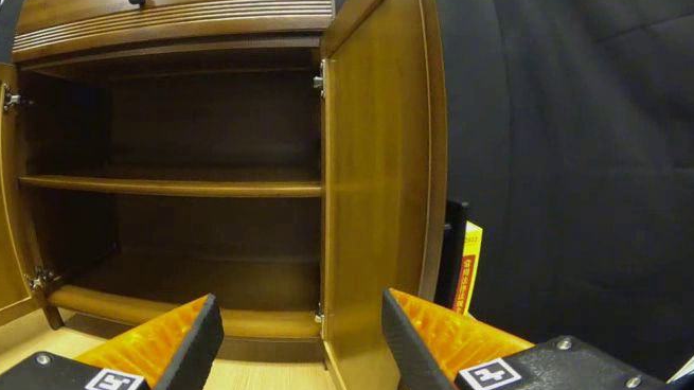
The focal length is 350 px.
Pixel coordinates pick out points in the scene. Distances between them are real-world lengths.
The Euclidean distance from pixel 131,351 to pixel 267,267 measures 773 mm.
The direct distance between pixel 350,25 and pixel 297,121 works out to 538 mm.
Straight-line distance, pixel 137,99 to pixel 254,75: 330 mm.
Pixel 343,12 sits 300 mm from the camera.
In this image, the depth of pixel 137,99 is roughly 731 mm.
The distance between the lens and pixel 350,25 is 282 mm.
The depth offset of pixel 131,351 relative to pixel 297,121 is -714 mm.
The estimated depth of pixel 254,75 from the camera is 770 mm.
